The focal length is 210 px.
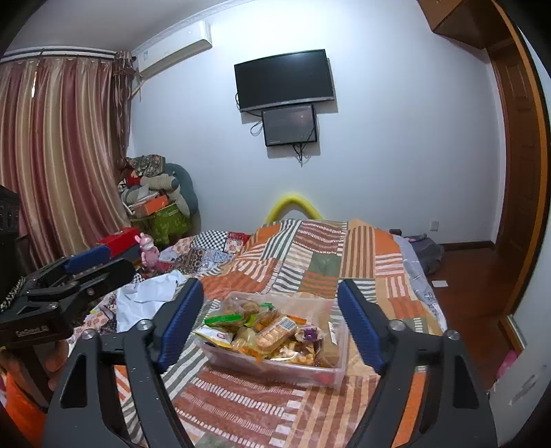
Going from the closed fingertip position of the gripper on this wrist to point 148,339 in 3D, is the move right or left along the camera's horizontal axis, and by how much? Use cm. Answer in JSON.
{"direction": "left", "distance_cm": 4.8}

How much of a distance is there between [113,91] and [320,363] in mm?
2581

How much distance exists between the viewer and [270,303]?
0.389 metres

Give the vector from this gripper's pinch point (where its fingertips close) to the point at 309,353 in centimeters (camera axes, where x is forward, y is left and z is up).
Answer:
(16.4, -6.3, -16.1)

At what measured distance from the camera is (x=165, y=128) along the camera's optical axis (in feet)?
5.760

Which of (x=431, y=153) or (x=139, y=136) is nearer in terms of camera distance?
(x=431, y=153)

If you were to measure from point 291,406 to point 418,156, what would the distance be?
69.90 inches

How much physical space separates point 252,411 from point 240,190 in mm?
1704

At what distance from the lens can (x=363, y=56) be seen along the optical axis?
1115 mm

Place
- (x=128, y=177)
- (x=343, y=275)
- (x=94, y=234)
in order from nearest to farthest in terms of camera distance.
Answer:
(x=343, y=275) < (x=94, y=234) < (x=128, y=177)

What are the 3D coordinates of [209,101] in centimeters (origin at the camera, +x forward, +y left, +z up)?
(156.6, 52.1, 110.7)

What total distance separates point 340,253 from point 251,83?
1.419m

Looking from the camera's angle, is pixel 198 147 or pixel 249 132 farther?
pixel 198 147

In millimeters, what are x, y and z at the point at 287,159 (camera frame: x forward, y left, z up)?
(1615, -140, 543)

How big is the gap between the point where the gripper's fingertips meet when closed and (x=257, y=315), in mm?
262

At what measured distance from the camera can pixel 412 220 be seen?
1.518 meters

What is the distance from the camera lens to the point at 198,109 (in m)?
1.618

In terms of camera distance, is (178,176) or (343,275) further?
(178,176)

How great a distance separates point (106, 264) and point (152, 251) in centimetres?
118.1

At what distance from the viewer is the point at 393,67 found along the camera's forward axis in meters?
1.078

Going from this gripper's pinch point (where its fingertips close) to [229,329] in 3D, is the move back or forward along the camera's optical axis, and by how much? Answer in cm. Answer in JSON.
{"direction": "forward", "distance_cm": 21.6}

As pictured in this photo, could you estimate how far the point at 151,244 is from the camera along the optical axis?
3.679 ft

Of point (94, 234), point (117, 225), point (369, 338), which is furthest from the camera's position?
point (117, 225)

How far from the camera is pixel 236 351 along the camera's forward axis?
0.303m

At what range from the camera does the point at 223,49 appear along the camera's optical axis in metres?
1.338

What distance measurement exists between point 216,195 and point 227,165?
30.1 centimetres

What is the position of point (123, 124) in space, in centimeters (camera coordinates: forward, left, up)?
(165.4, 154.3, 109.9)
